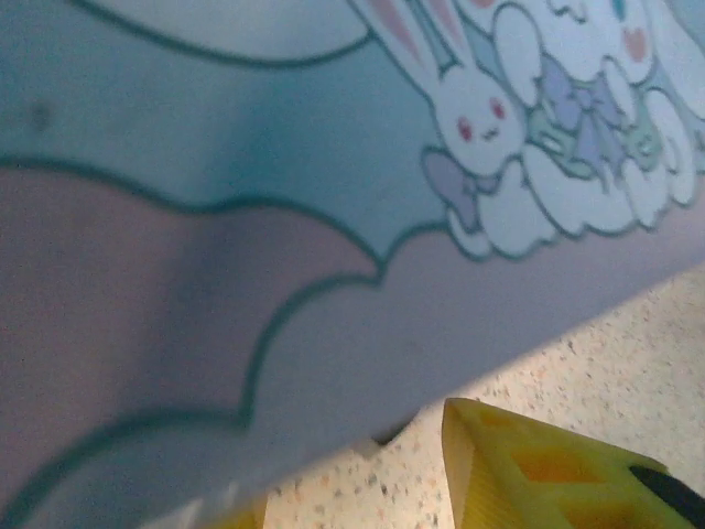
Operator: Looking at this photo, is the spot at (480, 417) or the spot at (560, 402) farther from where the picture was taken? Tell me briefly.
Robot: The farther one is the spot at (560, 402).
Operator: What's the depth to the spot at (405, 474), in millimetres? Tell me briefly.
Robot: It's roughly 125 mm from the lens.
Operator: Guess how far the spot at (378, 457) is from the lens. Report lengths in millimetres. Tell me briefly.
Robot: About 120 mm.
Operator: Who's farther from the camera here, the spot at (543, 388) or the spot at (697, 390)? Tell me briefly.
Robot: The spot at (697, 390) is further.
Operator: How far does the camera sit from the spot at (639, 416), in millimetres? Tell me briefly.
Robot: Maybe 220 mm.
